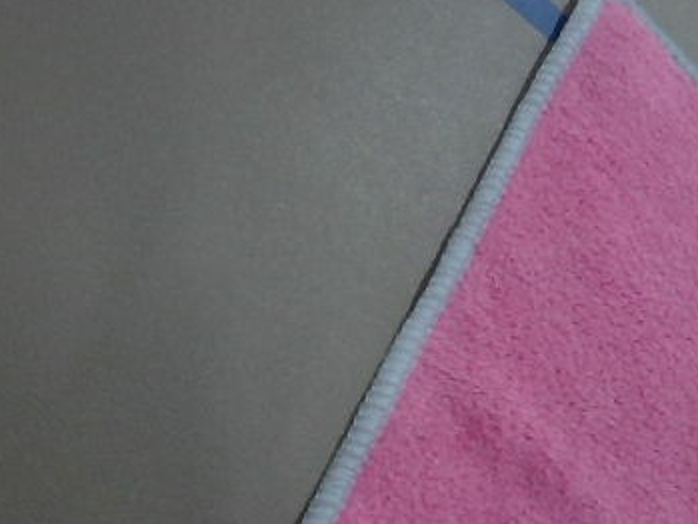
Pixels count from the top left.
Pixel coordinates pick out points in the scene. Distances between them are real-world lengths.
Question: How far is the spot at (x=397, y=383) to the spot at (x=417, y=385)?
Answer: 0.5 centimetres

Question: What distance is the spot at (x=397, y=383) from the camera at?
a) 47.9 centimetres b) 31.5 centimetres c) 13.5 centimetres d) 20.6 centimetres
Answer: d

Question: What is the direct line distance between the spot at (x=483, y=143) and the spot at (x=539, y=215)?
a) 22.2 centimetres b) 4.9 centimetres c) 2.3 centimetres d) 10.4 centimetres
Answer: c

